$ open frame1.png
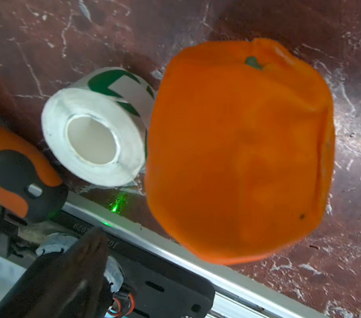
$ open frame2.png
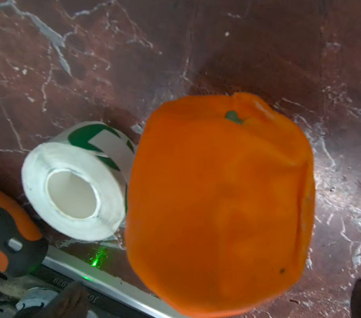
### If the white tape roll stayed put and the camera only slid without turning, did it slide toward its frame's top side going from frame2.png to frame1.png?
no

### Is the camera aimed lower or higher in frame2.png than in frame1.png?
higher

